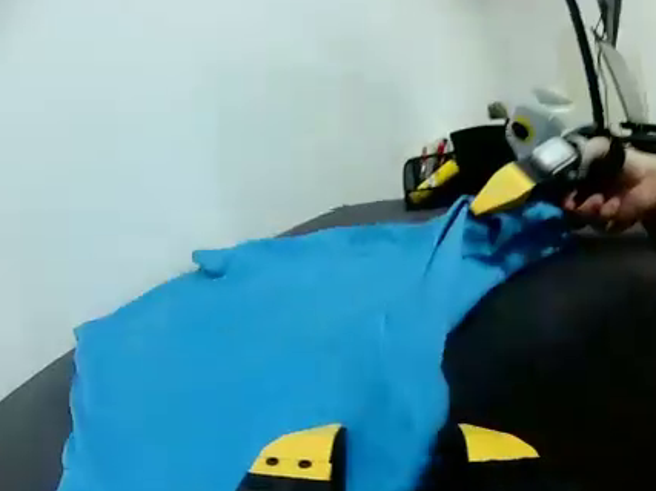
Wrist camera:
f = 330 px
- Where along the depth axis is the black table at pixel column 589, row 361, counting from the camera (cm)?
- That's 12.0 centimetres.
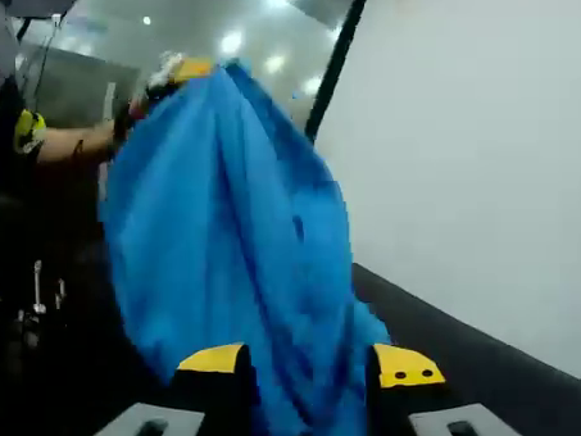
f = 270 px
- Where along the depth axis is the black table at pixel column 505, row 376, counting from the camera (cm)?
- That's 24.7 centimetres.
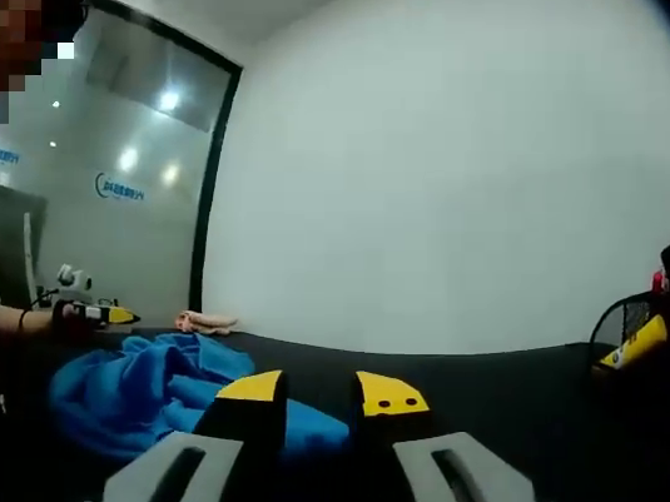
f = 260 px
- Where along the depth axis is point column 401, row 292, counting from the camera (cm)?
- That's 60.6 centimetres.
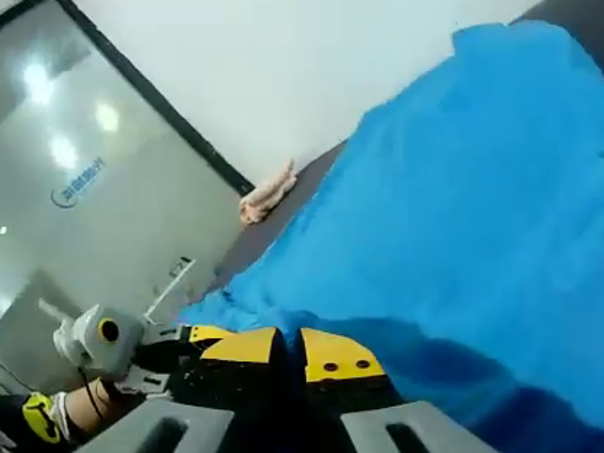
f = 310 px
- Where along the depth axis is the pink rag at pixel column 266, row 192, counting from the camera (cm)?
- That's 77.5 centimetres.
